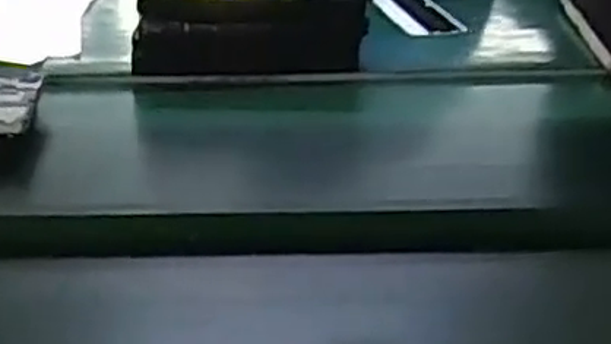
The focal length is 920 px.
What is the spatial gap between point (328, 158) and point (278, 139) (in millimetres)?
64

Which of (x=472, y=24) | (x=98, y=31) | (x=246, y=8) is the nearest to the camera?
(x=246, y=8)

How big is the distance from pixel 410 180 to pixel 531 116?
0.156m

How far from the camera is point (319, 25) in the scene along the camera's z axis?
3.237 feet

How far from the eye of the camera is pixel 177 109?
100.5 centimetres

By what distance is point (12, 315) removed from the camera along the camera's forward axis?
112.7 cm

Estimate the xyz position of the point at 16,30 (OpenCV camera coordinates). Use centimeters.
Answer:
(-34.6, -17.1, 108.9)

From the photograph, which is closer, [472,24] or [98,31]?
[98,31]

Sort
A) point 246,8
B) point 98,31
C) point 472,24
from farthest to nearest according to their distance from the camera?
point 472,24
point 98,31
point 246,8

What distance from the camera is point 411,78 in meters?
1.030

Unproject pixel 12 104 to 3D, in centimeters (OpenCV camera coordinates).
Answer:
(-28.7, -6.7, 88.7)

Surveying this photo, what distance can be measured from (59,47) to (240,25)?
236 mm

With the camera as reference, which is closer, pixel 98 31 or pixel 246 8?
pixel 246 8

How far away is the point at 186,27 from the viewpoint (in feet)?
3.221

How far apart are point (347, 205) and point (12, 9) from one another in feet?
1.614

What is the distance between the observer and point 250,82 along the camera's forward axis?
100.7 cm

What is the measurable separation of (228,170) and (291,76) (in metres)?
0.124

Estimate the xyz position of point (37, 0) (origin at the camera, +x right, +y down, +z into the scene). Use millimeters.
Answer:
(-349, -223, 1186)

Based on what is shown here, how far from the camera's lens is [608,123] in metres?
1.076

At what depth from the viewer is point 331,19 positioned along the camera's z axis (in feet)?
3.233

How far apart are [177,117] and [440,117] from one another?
11.93 inches

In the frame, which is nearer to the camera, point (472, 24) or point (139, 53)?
point (139, 53)

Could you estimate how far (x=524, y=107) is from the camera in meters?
1.096
